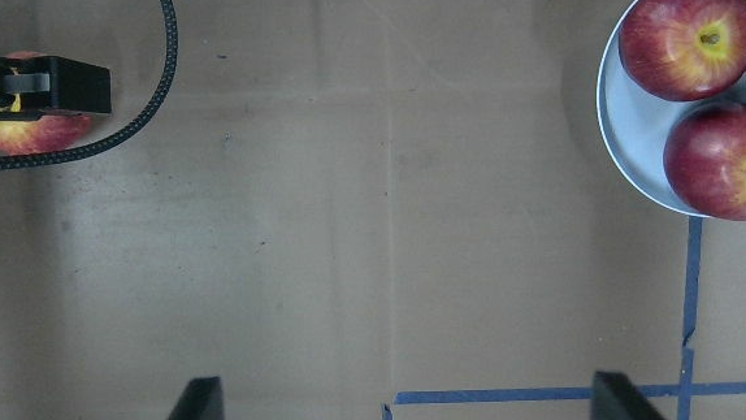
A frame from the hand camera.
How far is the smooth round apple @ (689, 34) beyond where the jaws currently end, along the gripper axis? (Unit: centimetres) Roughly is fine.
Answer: 22
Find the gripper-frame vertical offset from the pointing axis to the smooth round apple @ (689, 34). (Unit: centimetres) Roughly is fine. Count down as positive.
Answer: -12
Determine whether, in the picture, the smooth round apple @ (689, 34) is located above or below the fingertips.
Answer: above
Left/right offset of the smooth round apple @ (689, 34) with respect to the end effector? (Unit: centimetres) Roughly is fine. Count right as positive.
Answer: 19
